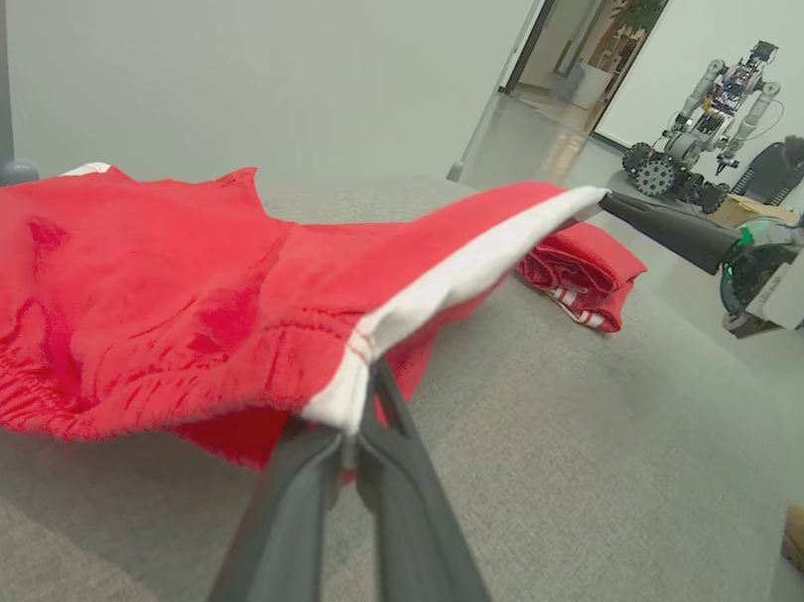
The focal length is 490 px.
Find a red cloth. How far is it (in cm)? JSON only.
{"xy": [578, 267], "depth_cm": 39.2}
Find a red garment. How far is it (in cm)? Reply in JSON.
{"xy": [53, 292], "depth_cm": 17.6}
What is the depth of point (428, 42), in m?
0.871
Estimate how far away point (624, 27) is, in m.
3.314
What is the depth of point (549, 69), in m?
3.831
